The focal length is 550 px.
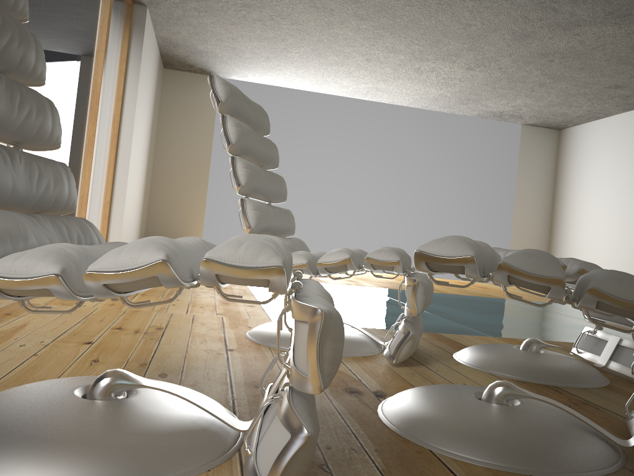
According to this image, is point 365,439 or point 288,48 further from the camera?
point 288,48

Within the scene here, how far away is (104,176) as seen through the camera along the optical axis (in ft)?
15.9

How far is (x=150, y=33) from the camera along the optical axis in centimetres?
569

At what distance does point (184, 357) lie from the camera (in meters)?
1.67

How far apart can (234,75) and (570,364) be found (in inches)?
246

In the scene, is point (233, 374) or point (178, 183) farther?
point (178, 183)

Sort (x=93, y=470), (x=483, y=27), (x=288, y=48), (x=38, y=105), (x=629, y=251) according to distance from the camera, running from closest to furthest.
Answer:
(x=93, y=470)
(x=38, y=105)
(x=483, y=27)
(x=288, y=48)
(x=629, y=251)

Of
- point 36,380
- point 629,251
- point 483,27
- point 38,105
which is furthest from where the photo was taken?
point 629,251

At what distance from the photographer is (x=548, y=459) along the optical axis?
1059mm

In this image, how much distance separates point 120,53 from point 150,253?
471 cm

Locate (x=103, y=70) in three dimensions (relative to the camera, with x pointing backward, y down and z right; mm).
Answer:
(-4225, -1158, -1647)

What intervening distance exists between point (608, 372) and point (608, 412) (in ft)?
2.23

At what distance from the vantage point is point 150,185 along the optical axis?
7.28 meters

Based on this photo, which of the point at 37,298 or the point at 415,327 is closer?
the point at 415,327

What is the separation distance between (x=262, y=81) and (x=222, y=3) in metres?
2.45

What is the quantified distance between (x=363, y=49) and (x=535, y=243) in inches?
173

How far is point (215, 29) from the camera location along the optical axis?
224 inches

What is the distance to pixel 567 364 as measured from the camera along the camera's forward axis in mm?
1928

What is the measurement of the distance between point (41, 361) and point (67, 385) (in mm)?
459

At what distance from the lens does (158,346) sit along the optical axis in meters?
1.78

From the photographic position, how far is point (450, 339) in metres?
2.54

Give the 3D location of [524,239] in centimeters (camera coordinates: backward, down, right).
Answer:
(-836, 27, 316)

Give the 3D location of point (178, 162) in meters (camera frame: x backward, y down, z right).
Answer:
(-7.35, -0.79, -1.85)
